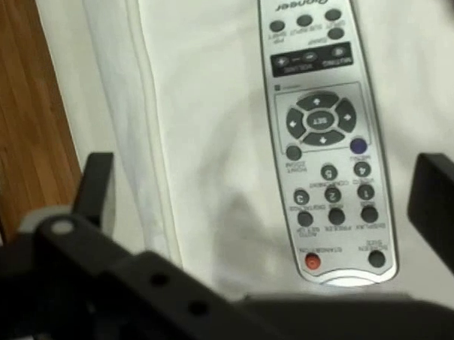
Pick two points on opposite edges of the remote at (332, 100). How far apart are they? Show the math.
Physical size: about 4.5 cm
Edge pixels: (267, 111), (371, 95)
Size in the image = sqrt((371 - 267)^2 + (111 - 95)^2) = 105 px
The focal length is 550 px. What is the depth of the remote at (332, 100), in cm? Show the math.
Distance from the camera = focal length * physical size / size in the image = 550 * 4.5 / 105 = 23.6 cm
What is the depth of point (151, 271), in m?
0.093
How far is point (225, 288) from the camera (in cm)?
31.1
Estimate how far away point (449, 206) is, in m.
0.138
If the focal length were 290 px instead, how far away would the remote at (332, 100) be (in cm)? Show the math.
Distance from the camera = focal length * physical size / size in the image = 290 * 4.5 / 105 = 12.4 cm
